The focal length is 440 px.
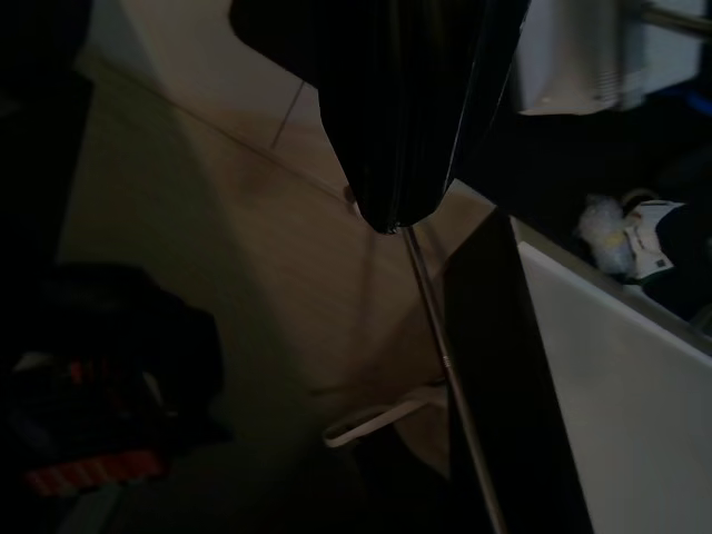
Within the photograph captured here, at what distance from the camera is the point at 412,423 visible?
3.370 feet

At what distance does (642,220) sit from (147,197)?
939mm

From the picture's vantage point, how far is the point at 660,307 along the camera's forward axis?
35.23 inches

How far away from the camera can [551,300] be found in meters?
0.698

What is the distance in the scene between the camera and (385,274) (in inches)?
36.93

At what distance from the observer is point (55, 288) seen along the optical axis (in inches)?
36.90

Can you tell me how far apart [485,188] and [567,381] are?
0.372 m

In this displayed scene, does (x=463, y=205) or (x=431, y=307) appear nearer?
(x=431, y=307)

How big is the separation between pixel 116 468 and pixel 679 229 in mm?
1254

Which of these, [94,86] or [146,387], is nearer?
[94,86]

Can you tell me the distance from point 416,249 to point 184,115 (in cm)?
50.4

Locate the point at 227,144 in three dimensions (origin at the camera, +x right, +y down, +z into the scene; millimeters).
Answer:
(-237, -234, 824)

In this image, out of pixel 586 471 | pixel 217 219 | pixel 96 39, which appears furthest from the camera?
pixel 217 219

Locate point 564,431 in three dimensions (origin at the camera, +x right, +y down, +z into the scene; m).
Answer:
(0.237, 0.183, 0.493)

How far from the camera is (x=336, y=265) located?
3.089 ft

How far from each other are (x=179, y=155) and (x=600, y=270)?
0.843m

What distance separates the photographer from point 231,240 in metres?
0.942

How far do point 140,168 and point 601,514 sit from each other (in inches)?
36.12

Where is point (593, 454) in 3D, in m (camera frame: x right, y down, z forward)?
(0.270, 0.209, 0.491)

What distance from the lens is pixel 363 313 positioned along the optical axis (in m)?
1.012

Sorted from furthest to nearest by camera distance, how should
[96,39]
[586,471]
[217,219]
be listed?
[217,219] → [96,39] → [586,471]

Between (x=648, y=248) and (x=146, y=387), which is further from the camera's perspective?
(x=146, y=387)

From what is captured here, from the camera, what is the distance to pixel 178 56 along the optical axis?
74.8cm
